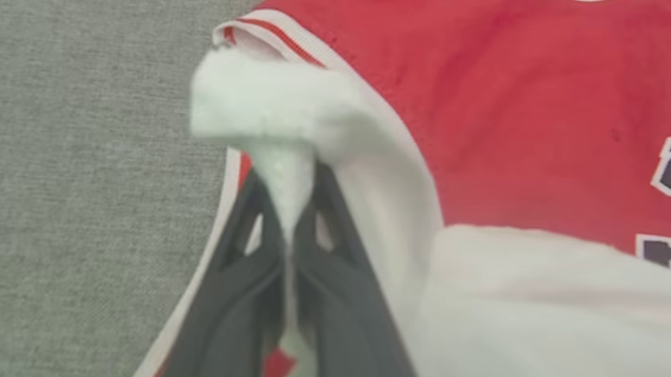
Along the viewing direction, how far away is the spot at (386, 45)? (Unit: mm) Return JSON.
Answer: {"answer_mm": 214}
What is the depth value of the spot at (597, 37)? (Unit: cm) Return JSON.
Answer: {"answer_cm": 23.3}
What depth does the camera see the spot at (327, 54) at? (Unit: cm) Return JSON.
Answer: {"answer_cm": 20.5}
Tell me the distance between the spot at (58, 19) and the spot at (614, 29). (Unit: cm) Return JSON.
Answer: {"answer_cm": 21.8}
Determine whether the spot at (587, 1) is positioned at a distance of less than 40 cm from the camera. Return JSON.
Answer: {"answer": true}
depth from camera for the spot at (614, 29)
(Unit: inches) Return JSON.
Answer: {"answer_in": 9.3}
